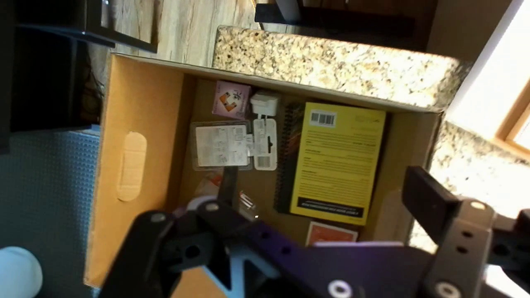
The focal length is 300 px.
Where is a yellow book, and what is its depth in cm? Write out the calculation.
Location: (337, 161)
Edge pixels: (281, 155), (377, 169)
Size in the image = √((377 − 281)² + (169 − 155)²) = 97 px
Physical size ≈ 17.7 cm
Distance from the camera = focal length × physical size ÷ size in the image = 300 × 17.7 ÷ 97 = 54.7 cm
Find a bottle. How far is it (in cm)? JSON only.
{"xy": [247, 205], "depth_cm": 58.2}
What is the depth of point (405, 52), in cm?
54.6
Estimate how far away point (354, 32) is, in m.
1.30
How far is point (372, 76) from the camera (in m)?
0.56
